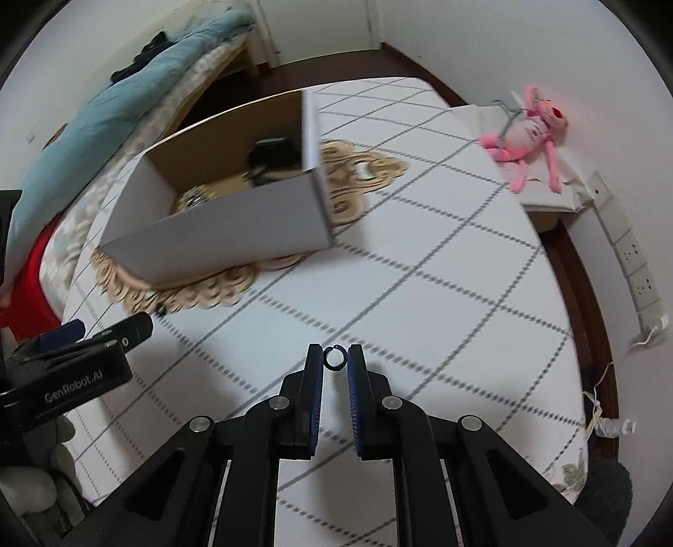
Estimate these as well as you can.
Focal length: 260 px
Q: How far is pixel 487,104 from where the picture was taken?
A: 67.7 cm
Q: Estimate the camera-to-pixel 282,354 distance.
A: 15.3 cm
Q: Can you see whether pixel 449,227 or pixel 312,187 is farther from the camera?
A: pixel 449,227
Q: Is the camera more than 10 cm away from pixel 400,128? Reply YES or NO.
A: YES
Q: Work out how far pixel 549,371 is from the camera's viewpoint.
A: 11.8 cm
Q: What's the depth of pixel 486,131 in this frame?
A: 54.9 cm
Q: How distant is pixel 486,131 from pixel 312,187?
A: 72.9 cm
